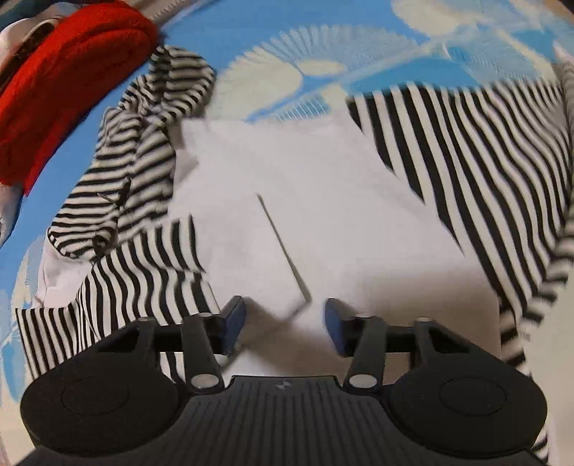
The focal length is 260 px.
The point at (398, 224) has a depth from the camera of 16.8 centimeters.
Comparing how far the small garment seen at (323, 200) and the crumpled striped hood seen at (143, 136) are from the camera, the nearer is the small garment.
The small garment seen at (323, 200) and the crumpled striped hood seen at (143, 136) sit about 20.8 centimeters from each other.
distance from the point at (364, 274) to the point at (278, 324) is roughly 6.2 centimeters
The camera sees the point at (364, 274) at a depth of 16.3 centimeters.
